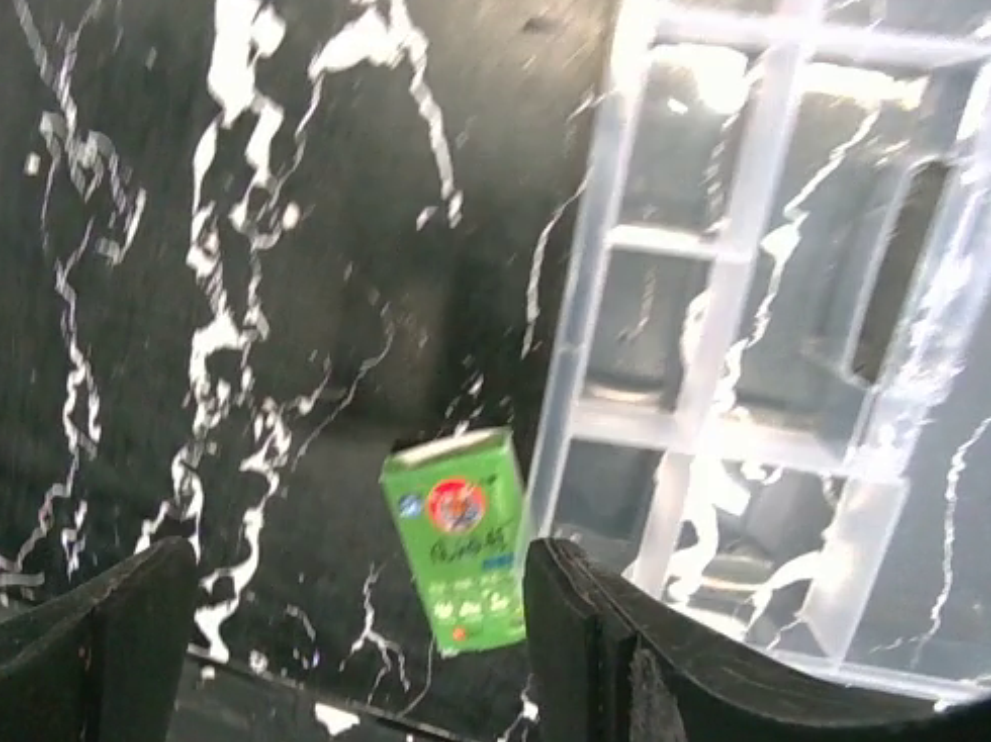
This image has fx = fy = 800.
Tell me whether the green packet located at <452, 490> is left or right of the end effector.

Right

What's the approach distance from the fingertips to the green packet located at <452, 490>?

4.4 centimetres

